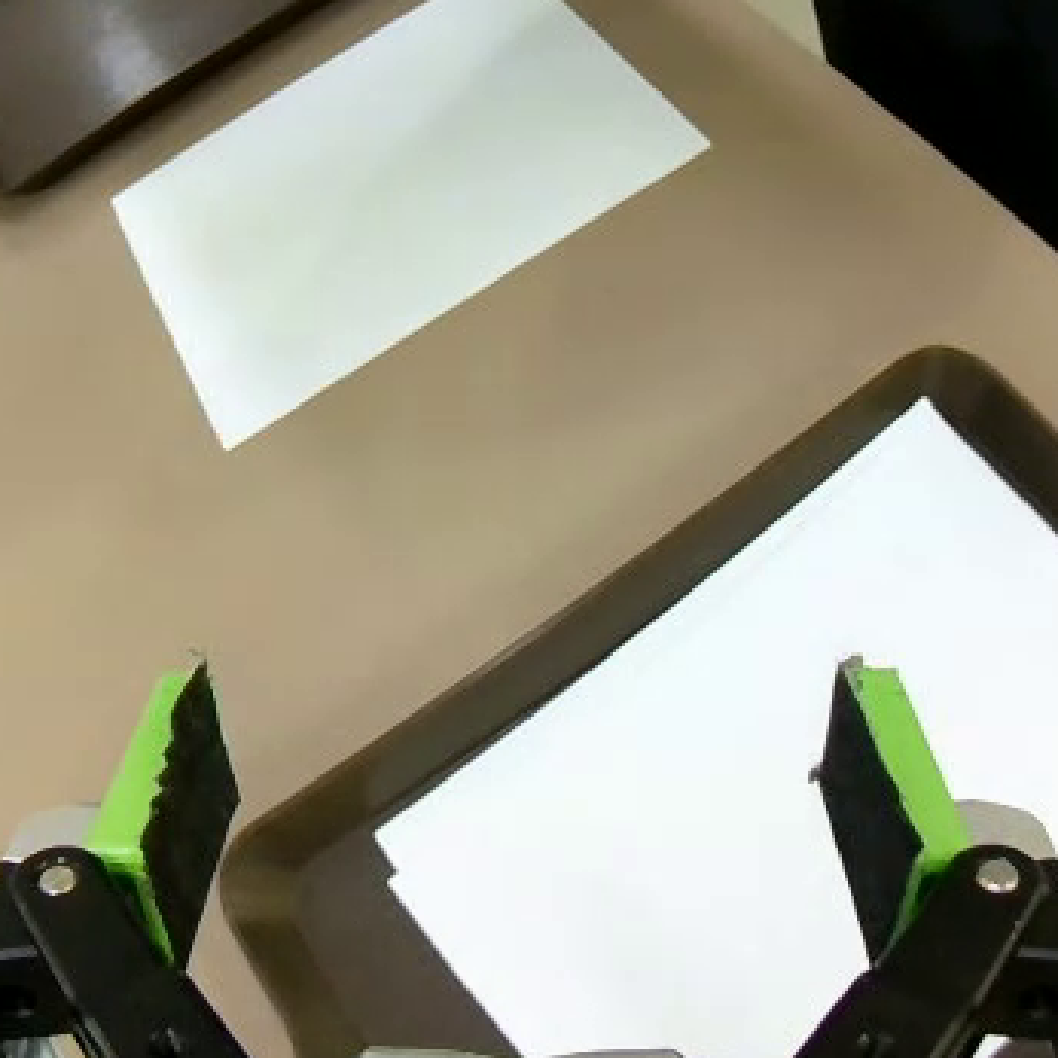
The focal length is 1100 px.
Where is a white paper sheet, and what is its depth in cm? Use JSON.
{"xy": [477, 129], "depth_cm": 60.5}
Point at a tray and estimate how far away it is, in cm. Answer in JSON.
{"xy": [349, 968], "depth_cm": 39.8}
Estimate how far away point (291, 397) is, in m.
0.547
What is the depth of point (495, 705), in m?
0.432
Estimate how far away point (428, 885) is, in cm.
41.0
